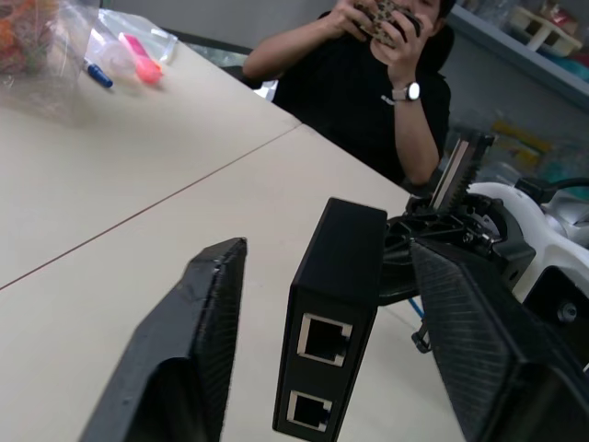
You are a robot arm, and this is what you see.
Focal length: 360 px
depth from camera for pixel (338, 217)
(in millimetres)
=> ~115 mm
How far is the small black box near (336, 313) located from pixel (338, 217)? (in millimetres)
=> ~36 mm
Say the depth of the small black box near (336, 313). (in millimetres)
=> ~88 mm
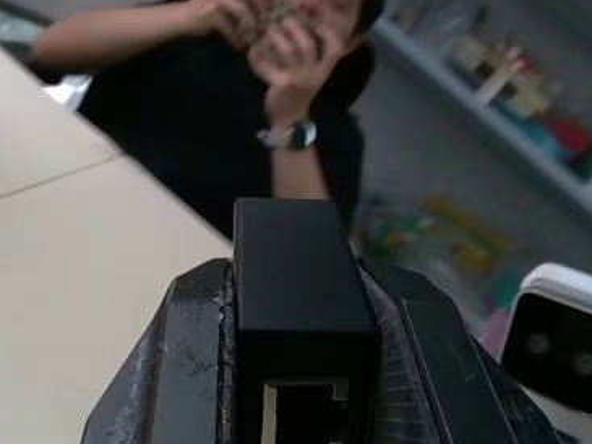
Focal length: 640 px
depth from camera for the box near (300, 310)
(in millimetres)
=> ~77 mm
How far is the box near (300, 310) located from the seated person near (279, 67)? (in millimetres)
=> ~757 mm
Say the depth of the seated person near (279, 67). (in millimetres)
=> ~805 mm
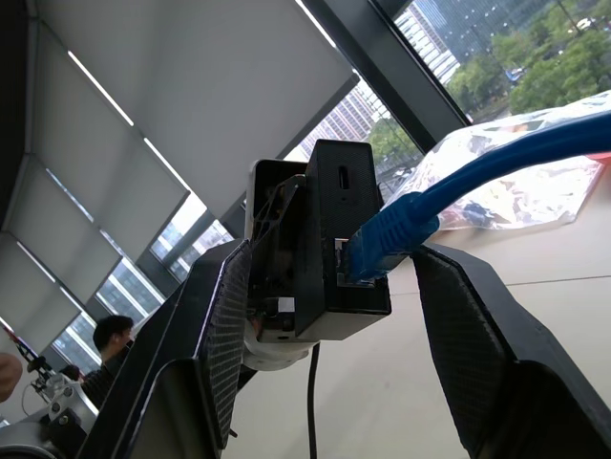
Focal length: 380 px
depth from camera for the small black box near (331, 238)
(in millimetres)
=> ~107 mm
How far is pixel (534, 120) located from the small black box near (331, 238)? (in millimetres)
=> ~506 mm
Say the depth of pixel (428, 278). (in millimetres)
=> ~89 mm
